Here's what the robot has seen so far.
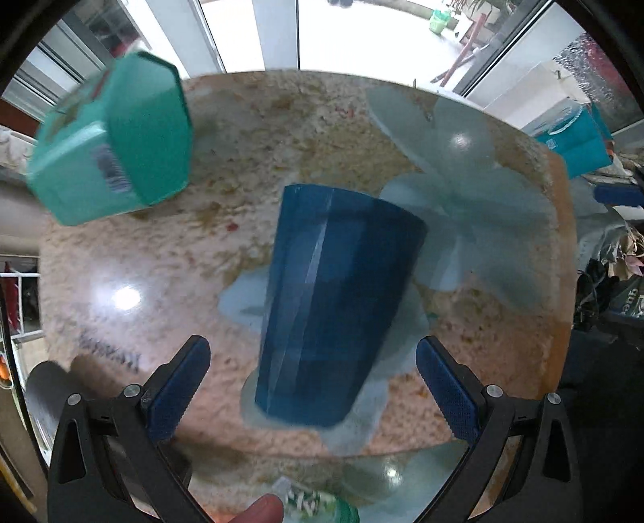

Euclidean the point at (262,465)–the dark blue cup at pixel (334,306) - 0.178 m.
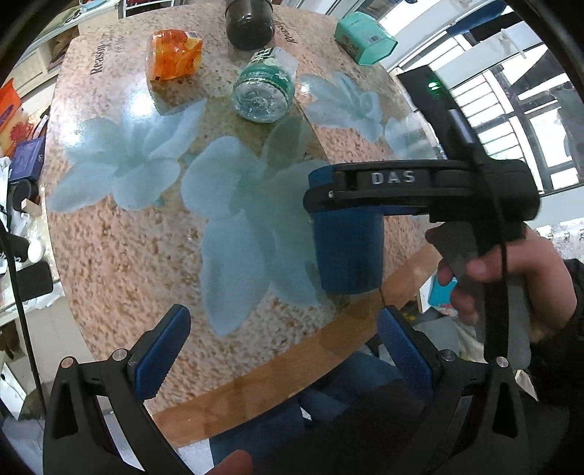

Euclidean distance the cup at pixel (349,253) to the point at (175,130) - 0.212 m.
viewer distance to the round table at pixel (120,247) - 0.161 m.
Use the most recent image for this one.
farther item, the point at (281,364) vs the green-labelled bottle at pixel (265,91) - The point at (281,364).
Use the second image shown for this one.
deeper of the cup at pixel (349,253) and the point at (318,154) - The point at (318,154).
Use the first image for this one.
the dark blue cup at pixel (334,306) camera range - 0.098 m.
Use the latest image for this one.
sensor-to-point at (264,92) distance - 0.179 m.
